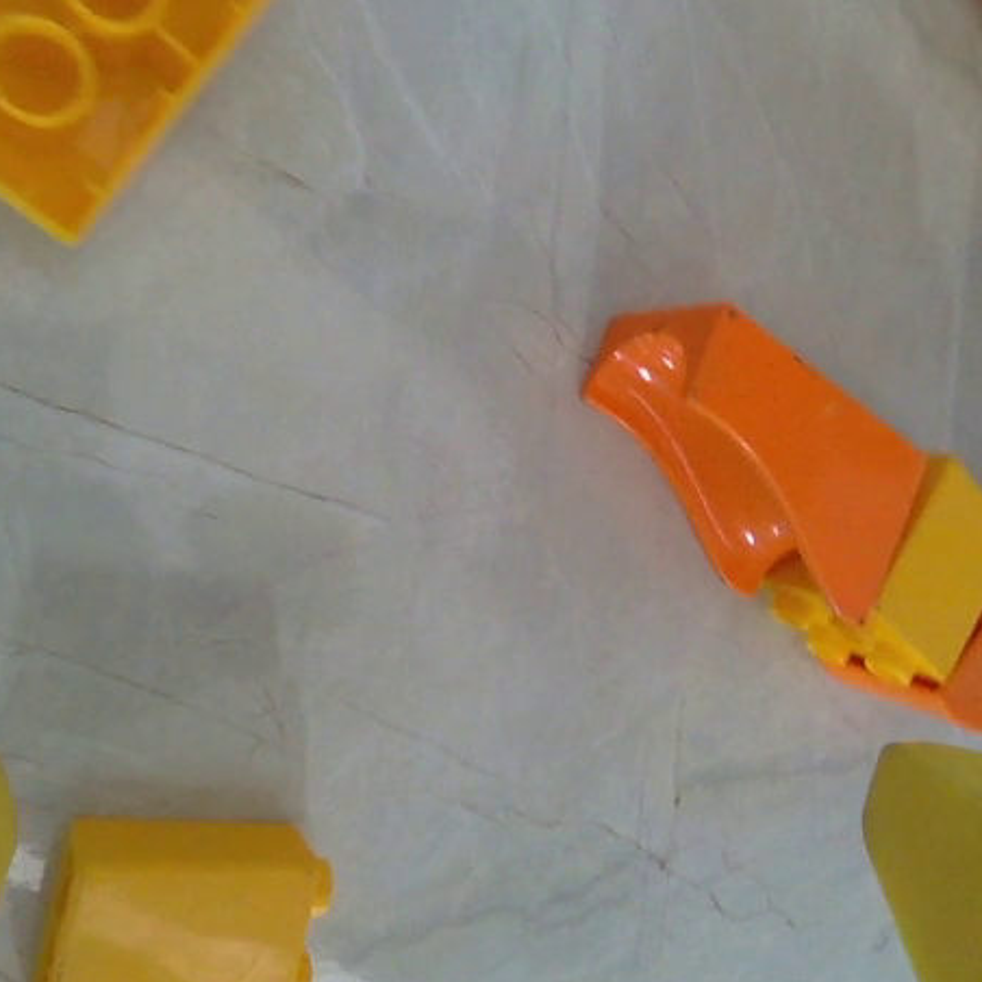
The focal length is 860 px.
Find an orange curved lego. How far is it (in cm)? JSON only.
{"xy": [778, 466], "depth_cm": 15.4}
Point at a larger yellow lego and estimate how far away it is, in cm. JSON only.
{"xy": [957, 544], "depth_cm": 17.8}
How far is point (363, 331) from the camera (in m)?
0.150
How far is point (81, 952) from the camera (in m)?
0.123
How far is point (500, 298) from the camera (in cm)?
16.1
